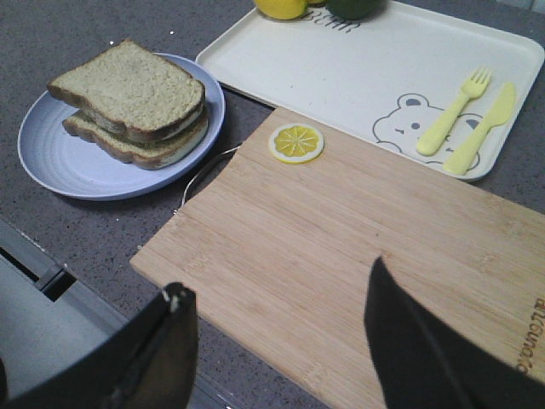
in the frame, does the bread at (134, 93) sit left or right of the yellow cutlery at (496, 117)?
left

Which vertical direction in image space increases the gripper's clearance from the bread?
down

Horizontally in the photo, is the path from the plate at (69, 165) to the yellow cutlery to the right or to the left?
right

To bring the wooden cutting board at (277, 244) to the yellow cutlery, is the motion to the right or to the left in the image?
right

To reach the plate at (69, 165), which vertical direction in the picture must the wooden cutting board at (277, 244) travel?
up

